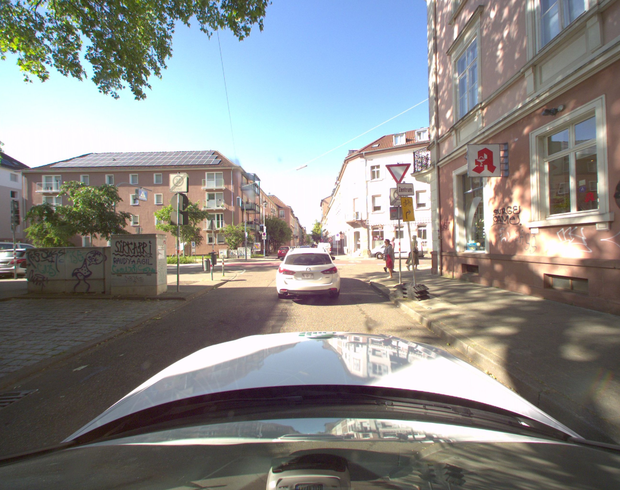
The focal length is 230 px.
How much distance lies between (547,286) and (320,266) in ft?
16.3

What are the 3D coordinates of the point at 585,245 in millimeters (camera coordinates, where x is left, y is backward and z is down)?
(-4921, -4210, 37)

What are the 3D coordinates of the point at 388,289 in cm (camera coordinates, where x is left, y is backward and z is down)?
(-232, -721, 140)

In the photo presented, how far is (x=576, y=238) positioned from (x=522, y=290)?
1.58 meters

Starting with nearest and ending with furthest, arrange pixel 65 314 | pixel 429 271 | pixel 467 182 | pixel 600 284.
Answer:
pixel 600 284 → pixel 65 314 → pixel 467 182 → pixel 429 271

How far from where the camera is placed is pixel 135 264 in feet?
23.3

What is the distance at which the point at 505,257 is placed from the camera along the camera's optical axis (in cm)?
590

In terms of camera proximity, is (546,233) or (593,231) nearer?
(593,231)

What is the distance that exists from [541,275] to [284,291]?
578cm

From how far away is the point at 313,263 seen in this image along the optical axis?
594 cm

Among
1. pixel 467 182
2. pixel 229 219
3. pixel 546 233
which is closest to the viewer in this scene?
pixel 546 233

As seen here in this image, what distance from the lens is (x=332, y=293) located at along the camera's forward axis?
607cm

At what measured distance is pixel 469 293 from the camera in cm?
580

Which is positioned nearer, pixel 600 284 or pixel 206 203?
pixel 600 284

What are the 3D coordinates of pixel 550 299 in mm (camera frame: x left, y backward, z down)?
(-4835, -4745, 1133)

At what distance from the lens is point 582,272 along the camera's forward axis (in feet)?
13.9

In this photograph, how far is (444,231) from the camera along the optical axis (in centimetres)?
872

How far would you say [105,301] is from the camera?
22.0 ft

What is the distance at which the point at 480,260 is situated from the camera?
6818 mm

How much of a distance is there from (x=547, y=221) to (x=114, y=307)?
1045 cm

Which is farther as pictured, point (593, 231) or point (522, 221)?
point (522, 221)

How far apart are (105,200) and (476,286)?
58.6 ft

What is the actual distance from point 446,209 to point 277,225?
35342mm
